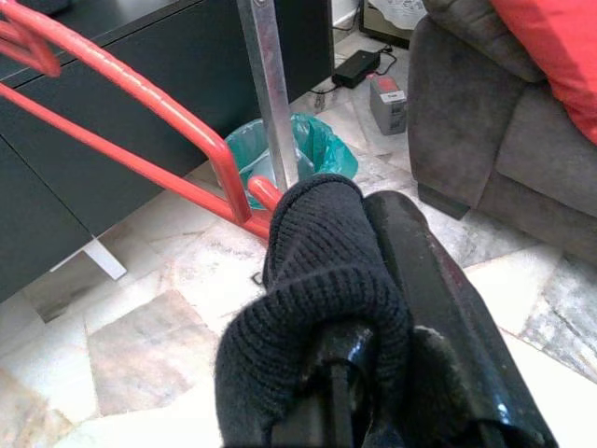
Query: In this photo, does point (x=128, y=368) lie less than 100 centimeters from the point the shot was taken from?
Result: yes
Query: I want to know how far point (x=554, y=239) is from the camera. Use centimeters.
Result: 77.9 centimeters
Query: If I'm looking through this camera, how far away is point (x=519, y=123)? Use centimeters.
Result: 64.4 centimeters
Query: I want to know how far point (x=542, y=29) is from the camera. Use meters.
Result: 0.502 meters
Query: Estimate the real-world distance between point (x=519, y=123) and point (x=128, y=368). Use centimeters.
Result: 90.8 centimeters
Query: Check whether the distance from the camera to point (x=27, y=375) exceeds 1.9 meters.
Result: no
